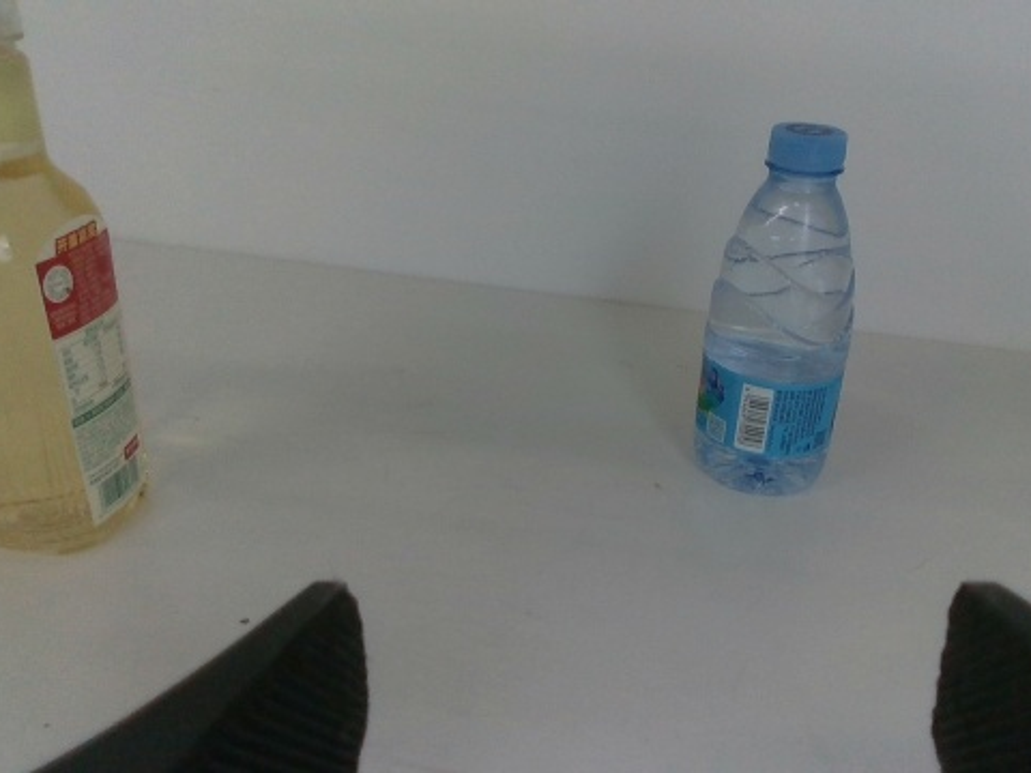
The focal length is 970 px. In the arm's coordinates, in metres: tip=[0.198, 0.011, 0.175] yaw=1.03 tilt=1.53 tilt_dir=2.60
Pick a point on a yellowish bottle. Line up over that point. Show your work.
Yellowish bottle: at (18, 323)
Where the gripper would land: below the picture
Gap right in the picture ~ -0.208 m
Gap up in the picture ~ 0.219 m
Picture right, in the arm's axes = (cos(yaw), sin(yaw)) = (cos(1.03), sin(1.03)) = (0.515, 0.857)
Picture up, in the arm's axes = (-sin(yaw), cos(yaw)) = (-0.857, 0.515)
Move = gap right * picture right + gap up * picture up = -0.208 * (0.515, 0.857) + 0.219 * (-0.857, 0.515) = (-0.295, -0.065) m
New position = tip + move = (0.198, 0.011) + (-0.295, -0.065) = (-0.097, -0.054) m
Distance to move = sqrt((-0.295)**2 + (-0.065)**2) = 0.302 m
Lined up before moving (within 0.02 m)? 0.302 >= 0.02, so no
